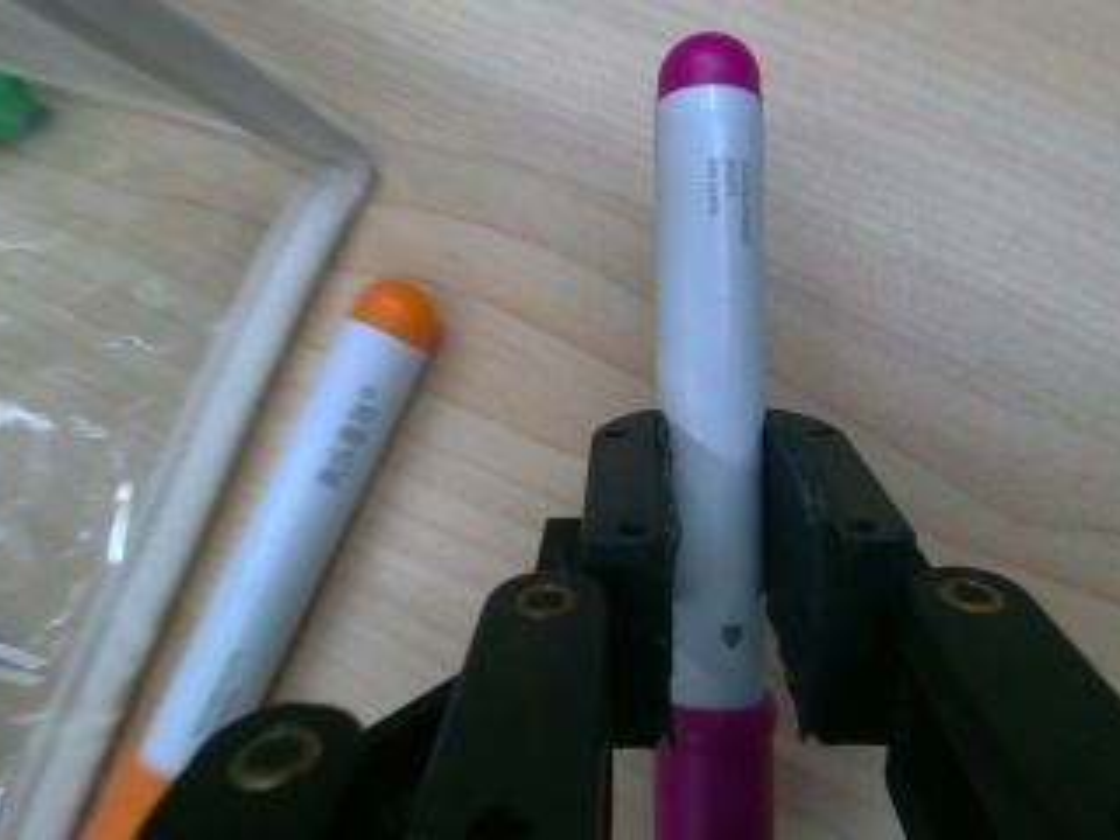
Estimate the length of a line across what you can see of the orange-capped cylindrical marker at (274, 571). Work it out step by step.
Physical size ~ 1.4 cm
Endpoints: (235, 552), (310, 590)
Apparent size = sqrt((310 - 235)**2 + (590 - 552)**2) = 84 px
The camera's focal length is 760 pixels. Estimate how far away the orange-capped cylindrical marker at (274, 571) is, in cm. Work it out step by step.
Distance = focal length * physical size / apparent size = 760 * 1.4 / 84 = 12.7 cm
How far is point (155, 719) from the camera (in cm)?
12.5
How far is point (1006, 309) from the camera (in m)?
0.131
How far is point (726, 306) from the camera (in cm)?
9.6
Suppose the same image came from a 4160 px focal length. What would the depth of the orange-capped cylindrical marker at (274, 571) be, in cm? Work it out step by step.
Distance = focal length * physical size / apparent size = 4160 * 1.4 / 84 = 69.3 cm
